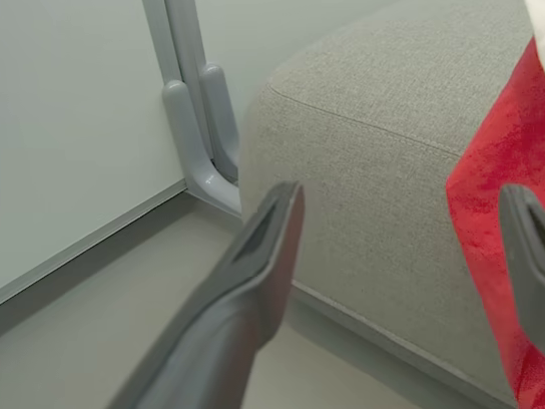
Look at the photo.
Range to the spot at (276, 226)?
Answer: About 0.10 m
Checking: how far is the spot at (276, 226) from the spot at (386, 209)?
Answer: About 0.34 m
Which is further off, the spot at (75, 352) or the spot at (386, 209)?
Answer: The spot at (75, 352)
